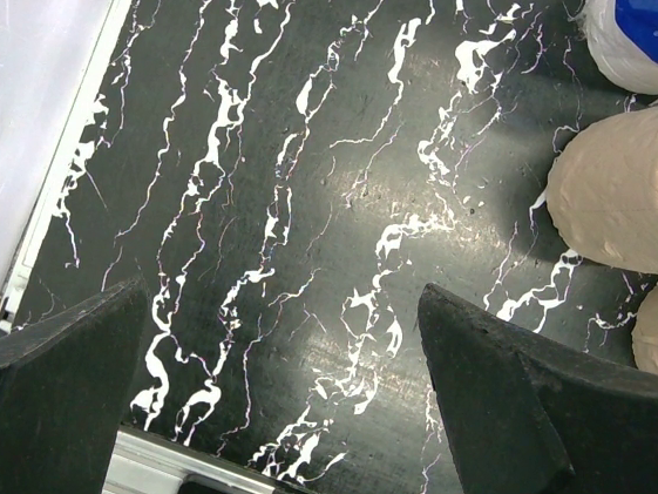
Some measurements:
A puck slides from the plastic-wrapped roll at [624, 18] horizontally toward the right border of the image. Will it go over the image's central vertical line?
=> no
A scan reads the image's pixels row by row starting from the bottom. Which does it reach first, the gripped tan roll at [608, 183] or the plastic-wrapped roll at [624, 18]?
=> the gripped tan roll
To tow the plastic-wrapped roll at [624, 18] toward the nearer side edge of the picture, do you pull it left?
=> no
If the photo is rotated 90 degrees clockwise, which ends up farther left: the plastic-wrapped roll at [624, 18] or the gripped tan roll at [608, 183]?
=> the gripped tan roll
